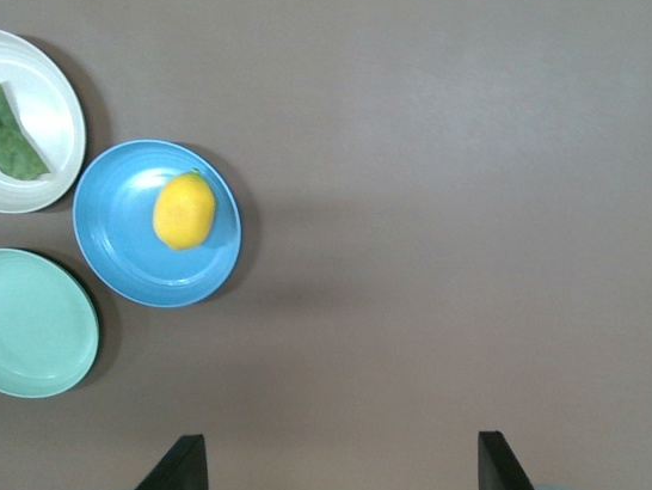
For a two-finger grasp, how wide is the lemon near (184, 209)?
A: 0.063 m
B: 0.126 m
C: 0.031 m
A

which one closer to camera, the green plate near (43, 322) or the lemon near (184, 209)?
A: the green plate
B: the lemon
B

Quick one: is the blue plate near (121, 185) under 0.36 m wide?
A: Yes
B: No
A

